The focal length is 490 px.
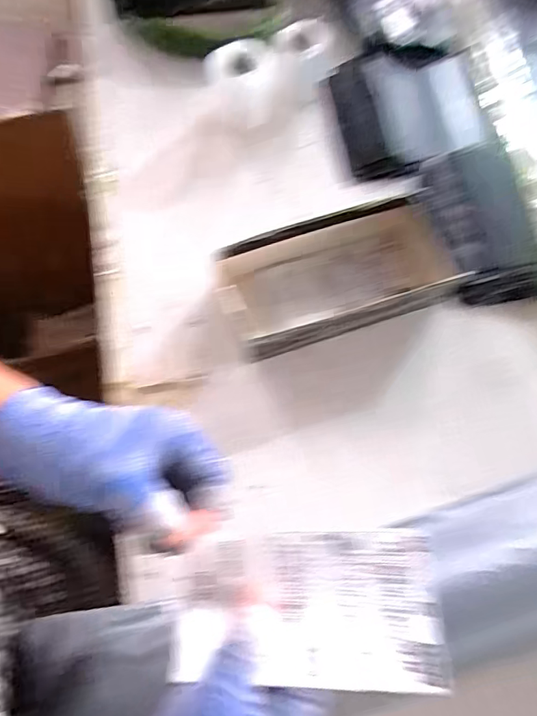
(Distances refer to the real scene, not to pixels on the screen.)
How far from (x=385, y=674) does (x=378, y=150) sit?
0.506m

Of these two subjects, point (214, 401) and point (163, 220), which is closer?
point (214, 401)

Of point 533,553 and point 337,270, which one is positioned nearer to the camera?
point 533,553

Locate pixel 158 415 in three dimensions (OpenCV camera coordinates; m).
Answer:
(-0.068, 0.036, 0.302)

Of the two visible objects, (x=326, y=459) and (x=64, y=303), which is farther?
(x=64, y=303)

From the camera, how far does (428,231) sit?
1.691 ft

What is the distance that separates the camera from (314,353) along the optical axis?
0.474 meters

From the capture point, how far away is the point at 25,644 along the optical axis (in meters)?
0.329

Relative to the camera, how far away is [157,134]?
566 millimetres

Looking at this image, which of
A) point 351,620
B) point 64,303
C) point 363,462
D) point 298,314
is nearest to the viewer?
point 351,620

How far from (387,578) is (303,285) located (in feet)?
1.007

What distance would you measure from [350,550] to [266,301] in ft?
0.921

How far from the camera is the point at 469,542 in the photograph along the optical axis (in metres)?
0.367

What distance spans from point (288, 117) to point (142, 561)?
1.639ft

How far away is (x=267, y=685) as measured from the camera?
0.243m

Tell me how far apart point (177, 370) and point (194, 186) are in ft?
0.718

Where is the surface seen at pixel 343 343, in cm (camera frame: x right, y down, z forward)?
(7.4, -1.4, 47.9)

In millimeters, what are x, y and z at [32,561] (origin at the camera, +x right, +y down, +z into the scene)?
(-242, 208, 500)

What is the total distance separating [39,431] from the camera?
0.272 m

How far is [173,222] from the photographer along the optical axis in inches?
20.83

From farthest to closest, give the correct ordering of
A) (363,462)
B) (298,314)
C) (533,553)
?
1. (298,314)
2. (363,462)
3. (533,553)

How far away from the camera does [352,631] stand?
259 mm

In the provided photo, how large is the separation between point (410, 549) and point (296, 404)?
20.9 cm
